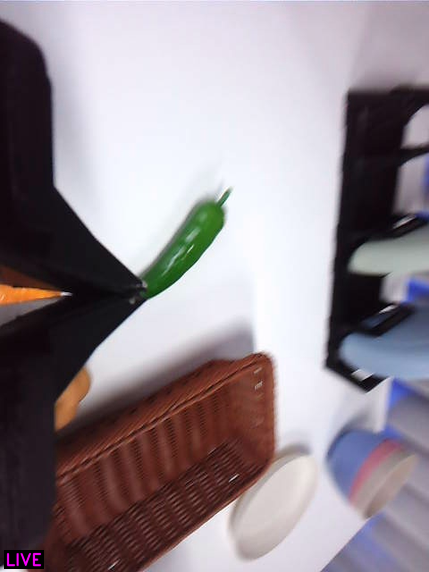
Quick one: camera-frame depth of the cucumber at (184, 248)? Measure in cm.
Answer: 36.9 centimetres
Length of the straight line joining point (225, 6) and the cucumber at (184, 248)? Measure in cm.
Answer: 20.7 centimetres
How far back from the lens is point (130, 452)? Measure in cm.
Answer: 41.8 centimetres
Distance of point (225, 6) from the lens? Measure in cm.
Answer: 34.5 centimetres
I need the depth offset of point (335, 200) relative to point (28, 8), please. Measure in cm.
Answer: 26.6 centimetres
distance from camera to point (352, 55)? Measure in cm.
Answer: 45.7 centimetres
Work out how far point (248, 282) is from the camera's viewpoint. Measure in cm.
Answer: 47.9 centimetres
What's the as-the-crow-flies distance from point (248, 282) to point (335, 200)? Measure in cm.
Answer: 16.6 centimetres
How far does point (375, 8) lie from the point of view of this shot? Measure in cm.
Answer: 45.5 centimetres
